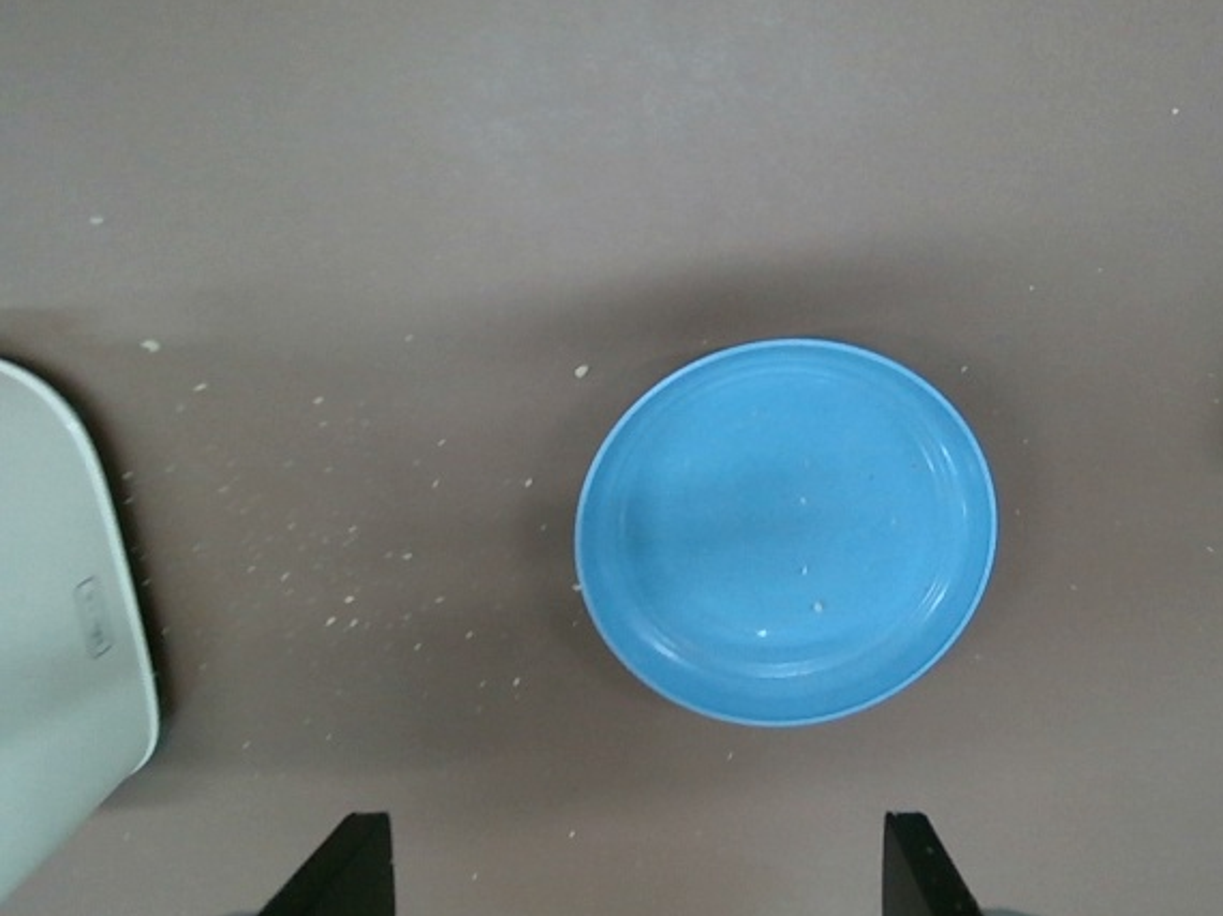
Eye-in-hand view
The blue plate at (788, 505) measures 19.9 cm across.
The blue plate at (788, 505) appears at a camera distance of 40.6 cm.
